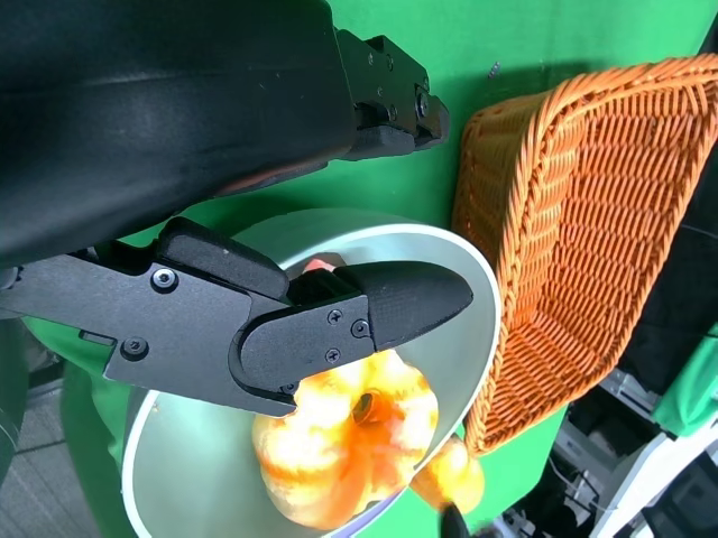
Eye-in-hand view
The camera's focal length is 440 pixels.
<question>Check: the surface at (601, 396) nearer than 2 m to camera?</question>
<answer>yes</answer>
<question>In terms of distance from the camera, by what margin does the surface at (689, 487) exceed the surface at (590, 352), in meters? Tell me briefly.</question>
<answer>By about 1.194 m.</answer>
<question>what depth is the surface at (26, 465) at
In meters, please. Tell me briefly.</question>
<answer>I'd estimate 0.960 m.</answer>
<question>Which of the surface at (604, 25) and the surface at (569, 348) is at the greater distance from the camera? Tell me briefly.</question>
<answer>The surface at (569, 348) sits farther back.</answer>
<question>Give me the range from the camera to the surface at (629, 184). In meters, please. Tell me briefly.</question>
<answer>The camera is 0.342 m from the surface at (629, 184).</answer>
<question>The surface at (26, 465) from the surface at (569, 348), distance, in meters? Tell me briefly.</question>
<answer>Around 1.147 m, point to point.</answer>
